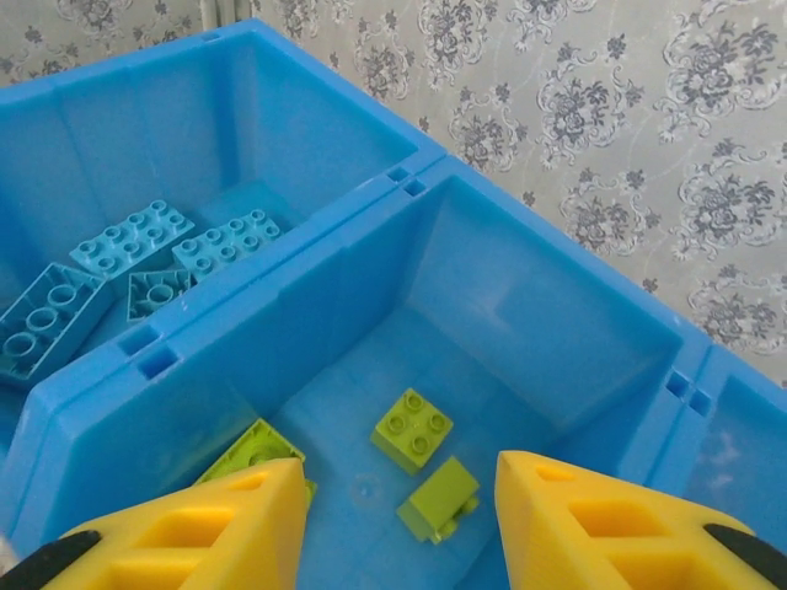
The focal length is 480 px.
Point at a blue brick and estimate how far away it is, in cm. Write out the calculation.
Location: (55, 314)
Opposite edges: (17, 299), (74, 352)
Size in the image = sqrt((74 - 17)**2 + (352 - 299)**2) = 78 px
True size ~ 3.9 cm
Depth = focal length * true size / size in the image = 480 * 3.9 / 78 = 24.0 cm
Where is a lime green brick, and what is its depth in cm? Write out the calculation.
Location: (413, 427)
Opposite edges: (390, 457), (433, 406)
Size in the image = sqrt((433 - 390)**2 + (457 - 406)**2) = 67 px
True size ~ 3.6 cm
Depth = focal length * true size / size in the image = 480 * 3.6 / 67 = 25.8 cm
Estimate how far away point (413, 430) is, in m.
0.253
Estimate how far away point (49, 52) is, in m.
0.414
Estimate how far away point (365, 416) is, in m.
0.273
